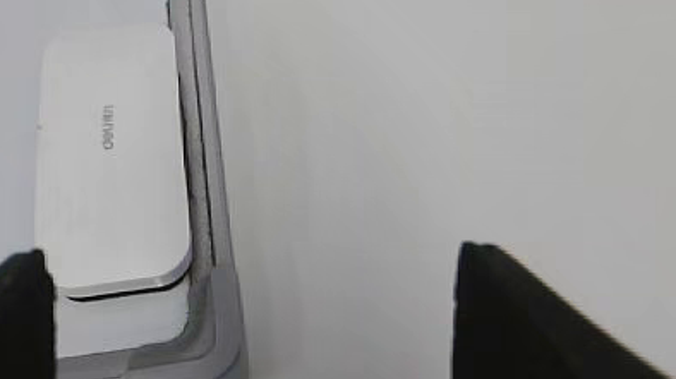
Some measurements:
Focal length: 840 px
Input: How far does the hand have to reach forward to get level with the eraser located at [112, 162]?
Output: 230 mm
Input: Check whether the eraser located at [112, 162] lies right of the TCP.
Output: nope
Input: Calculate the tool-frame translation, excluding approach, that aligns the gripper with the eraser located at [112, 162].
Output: 56 mm left; 92 mm down
